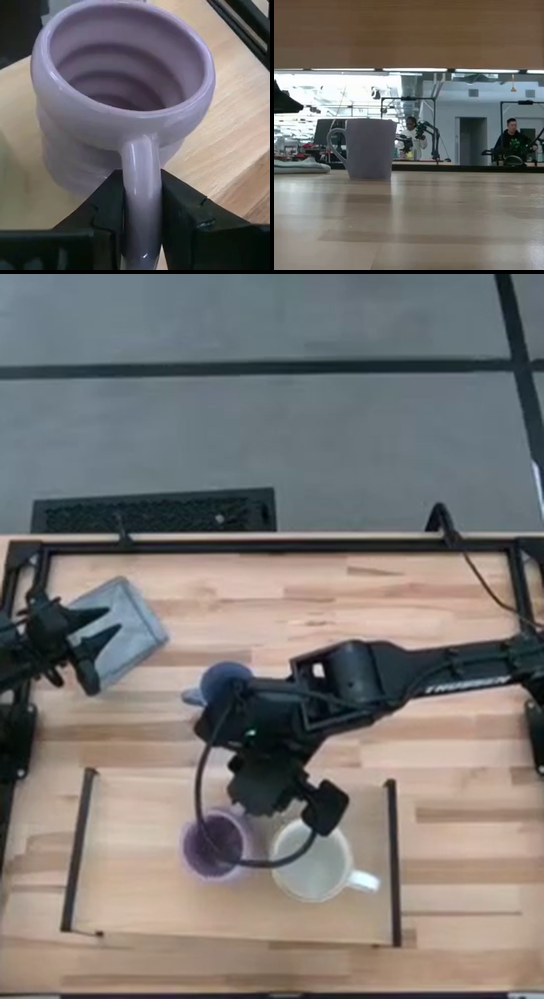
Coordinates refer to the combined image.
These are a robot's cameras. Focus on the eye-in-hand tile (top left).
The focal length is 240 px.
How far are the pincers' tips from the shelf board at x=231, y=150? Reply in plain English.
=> The shelf board at x=231, y=150 is 153 millimetres away.
